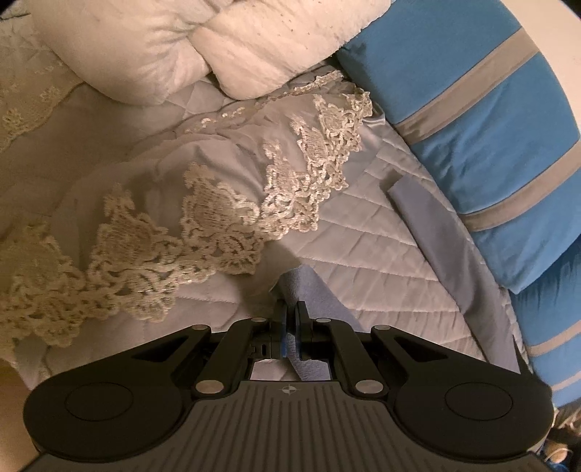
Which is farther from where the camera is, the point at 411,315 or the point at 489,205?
the point at 489,205

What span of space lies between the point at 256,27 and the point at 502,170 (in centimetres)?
41.3

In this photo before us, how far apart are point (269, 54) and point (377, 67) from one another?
19.1 cm

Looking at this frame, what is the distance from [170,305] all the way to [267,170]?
13.6 cm

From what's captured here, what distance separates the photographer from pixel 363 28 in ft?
0.904

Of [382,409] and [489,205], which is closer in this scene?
[382,409]

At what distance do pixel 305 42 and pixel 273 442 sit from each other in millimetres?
328

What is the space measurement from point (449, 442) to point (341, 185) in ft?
0.938

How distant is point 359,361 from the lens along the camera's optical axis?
7.2 centimetres

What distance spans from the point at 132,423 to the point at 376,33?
457 millimetres

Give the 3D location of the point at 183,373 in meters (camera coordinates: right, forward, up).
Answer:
(-0.030, 0.067, -0.036)

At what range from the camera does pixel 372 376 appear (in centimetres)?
6.3

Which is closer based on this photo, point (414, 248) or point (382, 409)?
point (382, 409)

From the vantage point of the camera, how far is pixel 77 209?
148mm

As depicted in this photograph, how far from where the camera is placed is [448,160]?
1.233 ft

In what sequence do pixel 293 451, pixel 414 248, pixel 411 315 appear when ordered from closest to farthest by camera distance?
pixel 293 451
pixel 411 315
pixel 414 248

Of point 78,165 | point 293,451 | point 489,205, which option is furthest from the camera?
point 489,205

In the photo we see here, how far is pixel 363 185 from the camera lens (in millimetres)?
324

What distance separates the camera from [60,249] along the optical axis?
137mm

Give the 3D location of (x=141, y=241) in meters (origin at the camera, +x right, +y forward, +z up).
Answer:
(-0.102, 0.171, 0.003)

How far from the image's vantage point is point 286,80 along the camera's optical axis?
0.949ft

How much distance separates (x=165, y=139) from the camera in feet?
0.751

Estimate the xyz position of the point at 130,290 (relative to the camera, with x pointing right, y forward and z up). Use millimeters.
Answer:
(-107, 162, -31)
